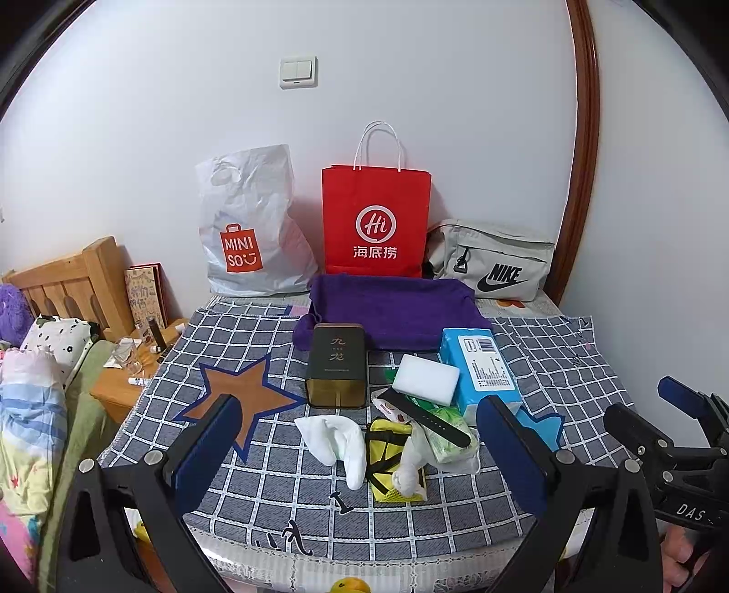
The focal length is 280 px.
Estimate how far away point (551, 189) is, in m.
0.626
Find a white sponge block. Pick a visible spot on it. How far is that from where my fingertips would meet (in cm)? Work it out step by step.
Where the fingertips would meet: at (359, 390), depth ≈ 13.1 cm
White sponge block: at (421, 377), depth ≈ 35.6 cm
Ahead = object depth - fingertip depth = 35.6 - 13.1 = 22.5 cm
Right of the fingertips ≈ 8.1 cm
Down from the fingertips ≈ 4.4 cm
Distance = sqrt(ahead^2 + right^2 + down^2) = sqrt(22.5^2 + 8.1^2 + 4.4^2) = 24.3 cm
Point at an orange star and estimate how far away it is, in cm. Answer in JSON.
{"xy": [259, 398], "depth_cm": 38.4}
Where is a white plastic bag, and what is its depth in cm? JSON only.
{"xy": [256, 250], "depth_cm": 51.7}
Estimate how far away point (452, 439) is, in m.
0.299
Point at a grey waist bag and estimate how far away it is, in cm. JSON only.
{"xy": [502, 262], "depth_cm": 60.3}
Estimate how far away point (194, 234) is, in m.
0.685
